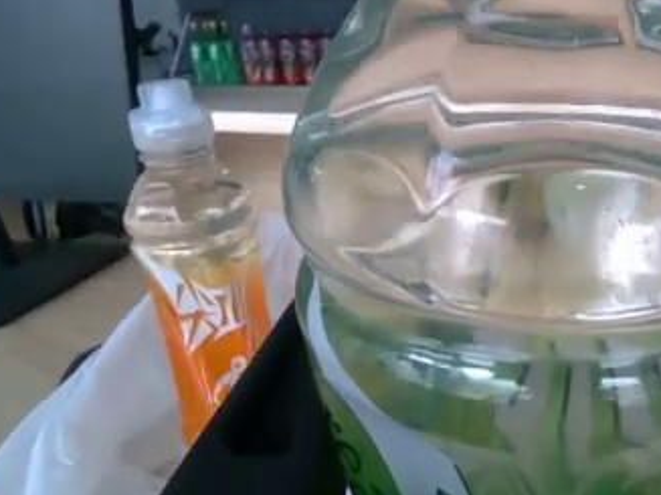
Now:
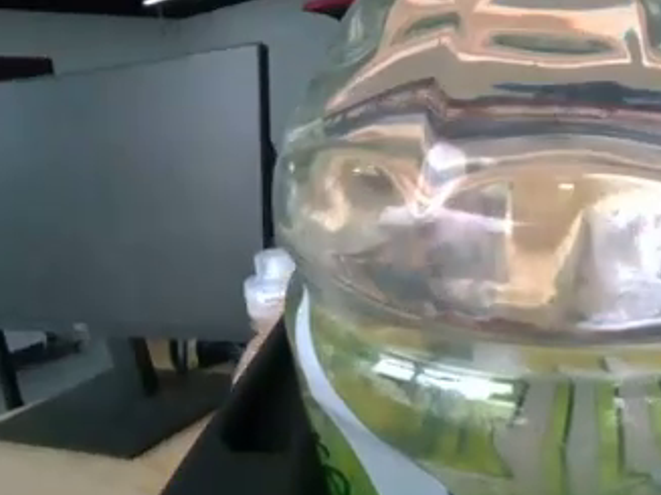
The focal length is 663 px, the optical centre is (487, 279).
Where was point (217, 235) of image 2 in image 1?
[74, 88]
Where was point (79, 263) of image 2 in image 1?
out of view
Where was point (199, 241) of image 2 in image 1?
[53, 94]
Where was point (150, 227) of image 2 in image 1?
out of view
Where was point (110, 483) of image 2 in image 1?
out of view
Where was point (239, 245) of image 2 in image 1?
[102, 99]
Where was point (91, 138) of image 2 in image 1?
out of view
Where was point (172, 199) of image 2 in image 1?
[16, 45]
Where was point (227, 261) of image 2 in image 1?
[89, 117]
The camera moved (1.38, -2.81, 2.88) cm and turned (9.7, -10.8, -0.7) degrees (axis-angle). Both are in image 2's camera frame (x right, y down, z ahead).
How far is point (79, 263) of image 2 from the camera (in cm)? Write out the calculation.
In image 1: out of view, so can't triangulate
Estimated depth ≈ 72.9 cm
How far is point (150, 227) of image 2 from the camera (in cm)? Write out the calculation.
In image 1: out of view, so can't triangulate
Estimated depth ≈ 69.6 cm
